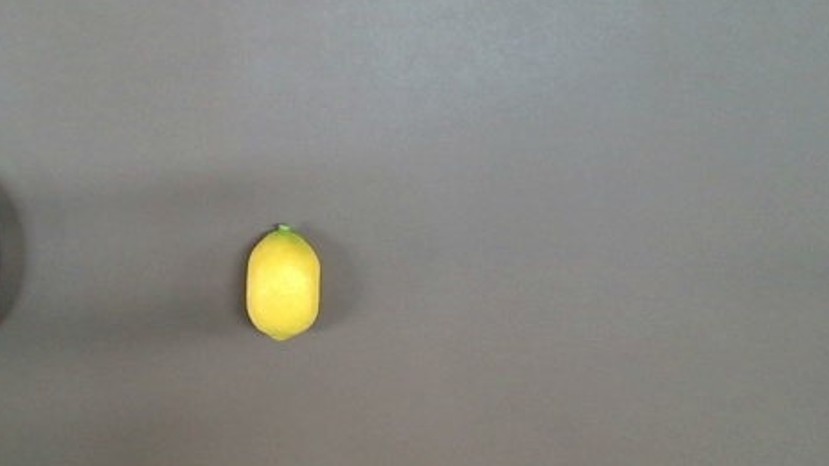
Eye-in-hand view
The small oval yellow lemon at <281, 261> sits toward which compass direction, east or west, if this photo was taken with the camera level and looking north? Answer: west
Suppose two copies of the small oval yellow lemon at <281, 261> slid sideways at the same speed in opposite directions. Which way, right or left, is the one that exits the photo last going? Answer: right
